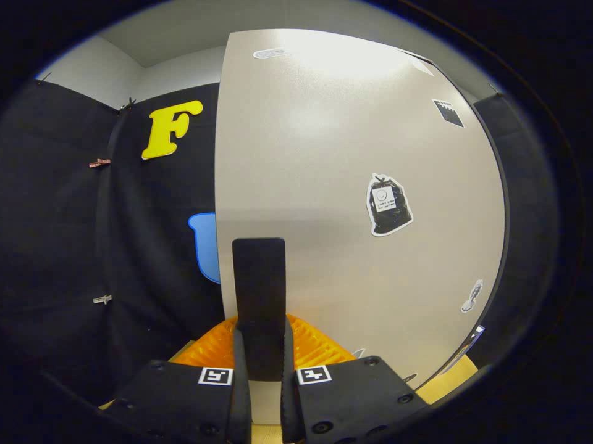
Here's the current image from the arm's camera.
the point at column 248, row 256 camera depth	10 cm
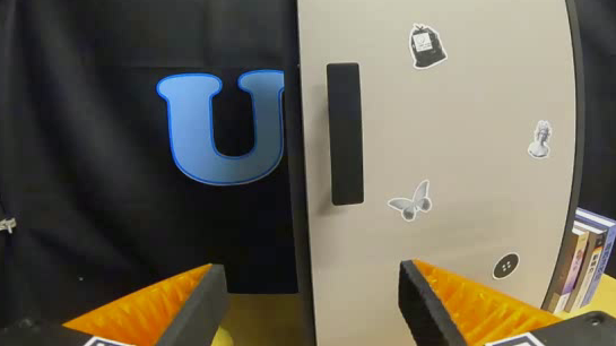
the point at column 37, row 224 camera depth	81 cm
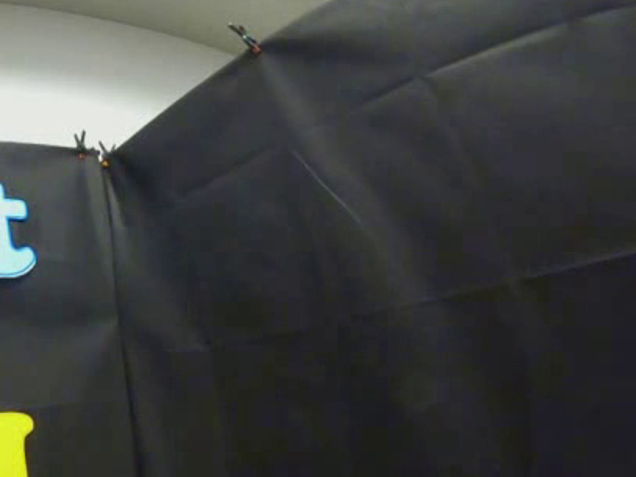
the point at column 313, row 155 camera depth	31 cm
